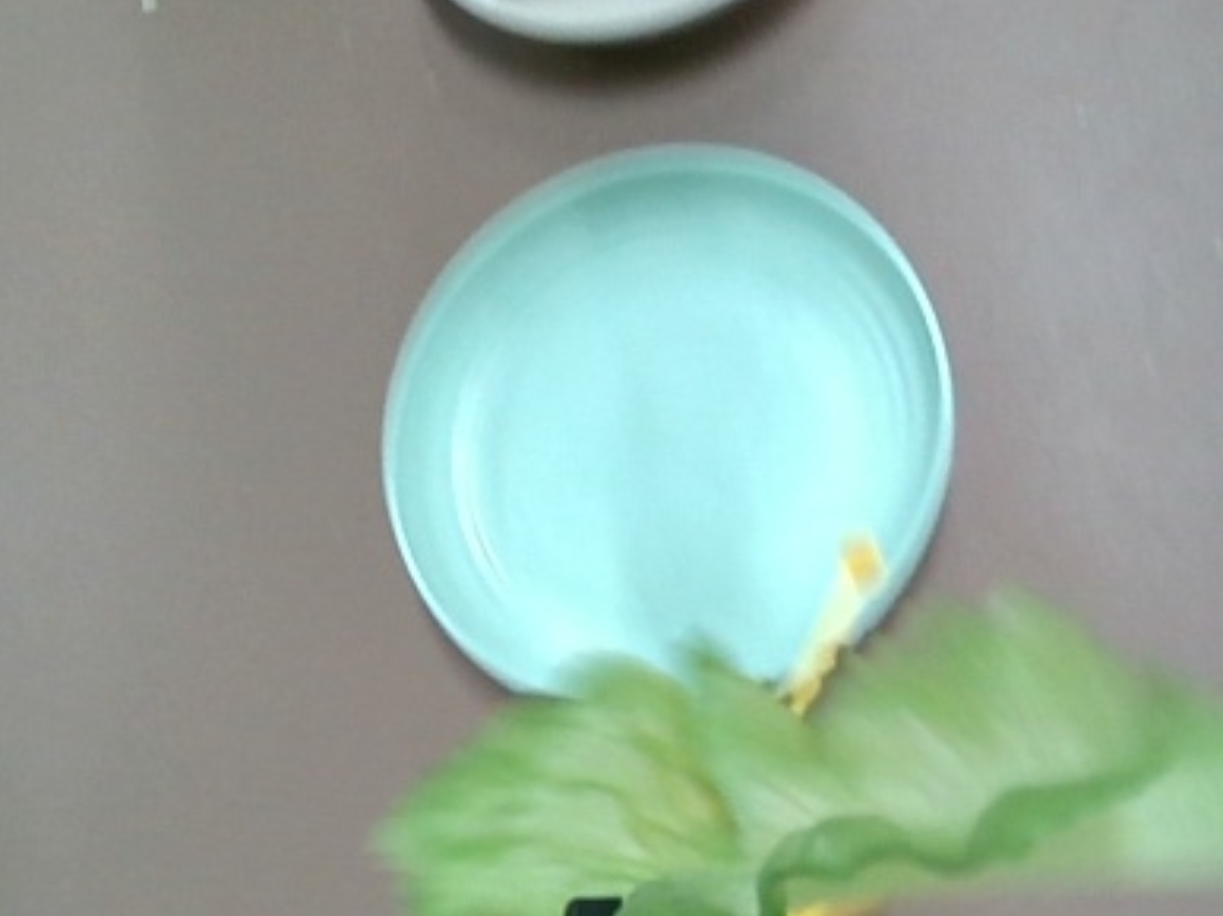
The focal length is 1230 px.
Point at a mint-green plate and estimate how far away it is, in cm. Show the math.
Location: (671, 377)
Opposite edges: (386, 431), (948, 399)
Apparent size = √((948 − 386)² + (431 − 399)²) = 563 px
Real size ≈ 19.8 cm
Depth = focal length × real size / apparent size = 1230 × 19.8 / 563 = 43.3 cm
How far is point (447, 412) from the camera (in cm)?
44.7
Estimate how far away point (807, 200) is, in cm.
42.1
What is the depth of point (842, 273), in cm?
42.5
